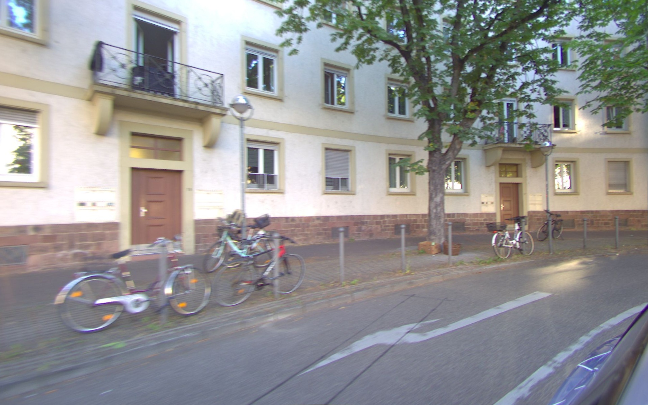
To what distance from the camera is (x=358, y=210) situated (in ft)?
42.3

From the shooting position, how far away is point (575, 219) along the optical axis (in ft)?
54.3

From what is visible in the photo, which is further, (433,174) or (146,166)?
(433,174)

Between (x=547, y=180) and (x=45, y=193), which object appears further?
(x=547, y=180)

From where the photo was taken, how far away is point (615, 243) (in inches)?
450

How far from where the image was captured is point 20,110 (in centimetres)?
723

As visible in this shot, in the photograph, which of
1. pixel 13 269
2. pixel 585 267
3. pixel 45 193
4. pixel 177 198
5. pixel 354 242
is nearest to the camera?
pixel 13 269

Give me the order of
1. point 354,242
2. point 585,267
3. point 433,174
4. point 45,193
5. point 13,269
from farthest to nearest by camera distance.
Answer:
point 354,242, point 433,174, point 585,267, point 45,193, point 13,269

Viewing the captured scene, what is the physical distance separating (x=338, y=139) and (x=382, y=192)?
2757mm

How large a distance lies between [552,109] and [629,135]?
439cm

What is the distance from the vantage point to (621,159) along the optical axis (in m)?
17.0

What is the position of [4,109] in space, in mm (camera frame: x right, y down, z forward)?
(-6641, -1814, 7063)

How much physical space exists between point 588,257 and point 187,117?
11.9 metres

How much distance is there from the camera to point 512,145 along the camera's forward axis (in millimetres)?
15087

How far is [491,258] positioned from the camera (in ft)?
28.4

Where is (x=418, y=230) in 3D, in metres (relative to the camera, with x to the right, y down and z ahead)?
(4.14, 1.28, 14.07)

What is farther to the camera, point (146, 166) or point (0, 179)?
point (146, 166)

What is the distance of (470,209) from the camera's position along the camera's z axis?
15.1 m

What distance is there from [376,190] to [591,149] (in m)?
12.0

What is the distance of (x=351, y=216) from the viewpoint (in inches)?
498

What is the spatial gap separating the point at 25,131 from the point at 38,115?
0.58 m

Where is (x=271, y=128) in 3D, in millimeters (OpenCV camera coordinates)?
(-1588, -2222, 11045)

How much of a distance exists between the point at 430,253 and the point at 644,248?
7.02 meters
